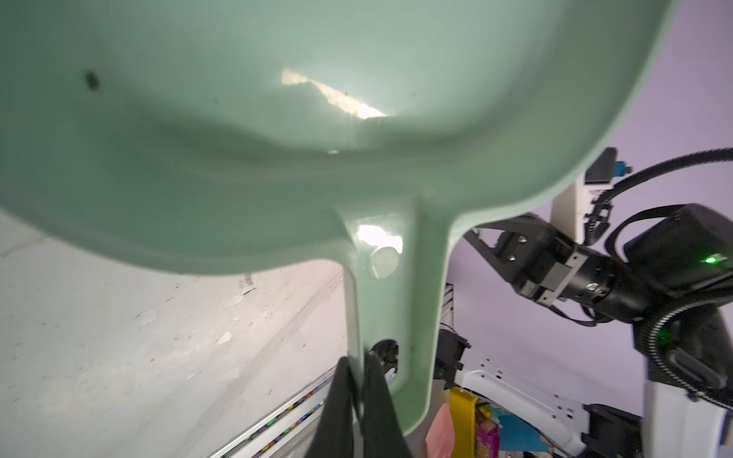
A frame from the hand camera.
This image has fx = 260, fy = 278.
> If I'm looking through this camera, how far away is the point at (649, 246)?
24.5 centimeters
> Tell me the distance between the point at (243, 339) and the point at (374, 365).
30.4 centimeters
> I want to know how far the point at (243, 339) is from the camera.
33.1 centimeters
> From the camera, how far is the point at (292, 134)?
6.2 centimeters
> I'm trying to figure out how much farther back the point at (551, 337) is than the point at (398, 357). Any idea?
60.3 centimeters
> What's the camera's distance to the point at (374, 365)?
8.6 centimeters
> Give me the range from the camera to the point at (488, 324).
79.4 centimeters
